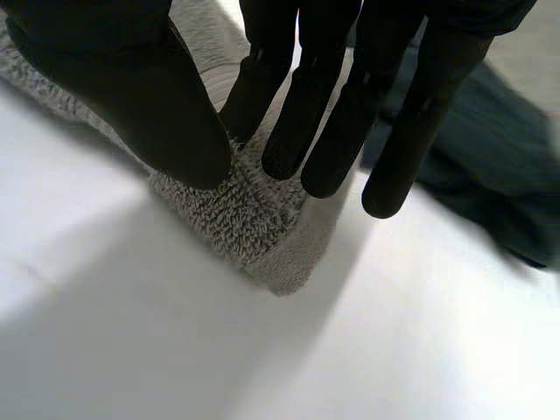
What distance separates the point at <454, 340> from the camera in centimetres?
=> 16.8
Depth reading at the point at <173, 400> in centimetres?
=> 10.0
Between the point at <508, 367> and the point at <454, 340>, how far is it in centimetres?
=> 3.7
